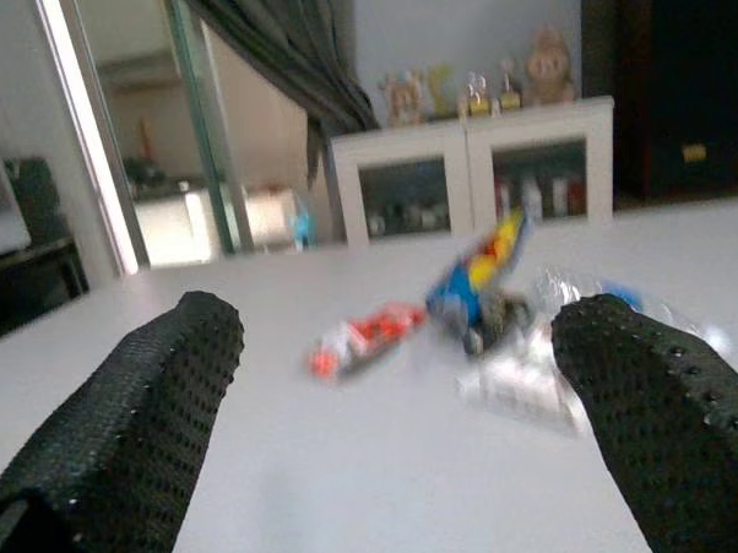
The camera is separated from point (640, 450) by 0.078 m.
The camera is separated from point (202, 397) by 0.082 m.
The camera is separated from point (640, 373) by 0.078 m.
The camera is separated from point (429, 359) by 0.446 m.
The camera is separated from point (721, 326) by 0.412 m.
The camera is separated from point (737, 504) by 0.062 m.
